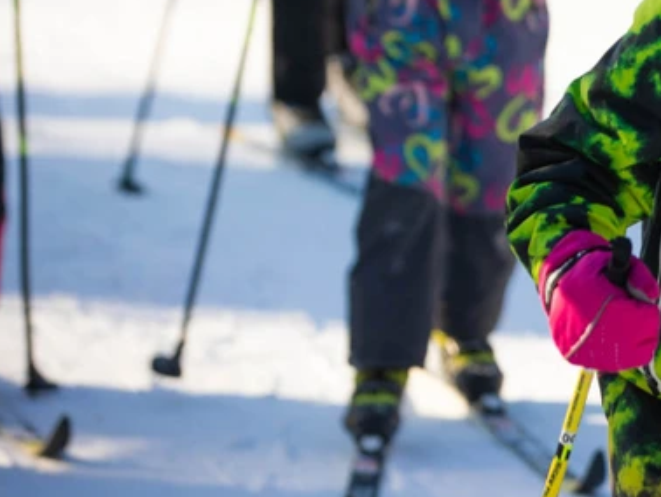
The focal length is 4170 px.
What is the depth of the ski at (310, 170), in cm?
1171.1
